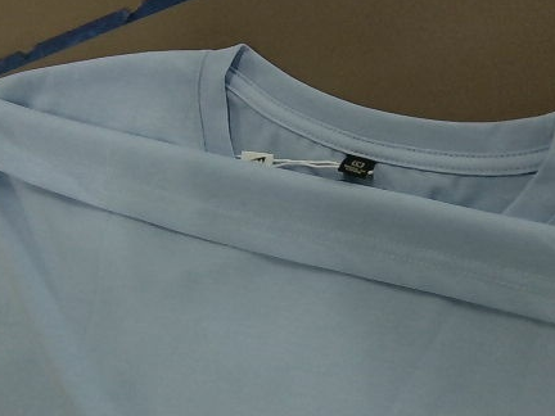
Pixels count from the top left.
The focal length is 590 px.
depth to the surface at (382, 103):
11in
estimated depth of the surface at (356, 1):
12in
the surface at (102, 275) z-depth:
13in
distance camera to the surface at (506, 22):
11in
distance from camera to the surface at (234, 209):
12in
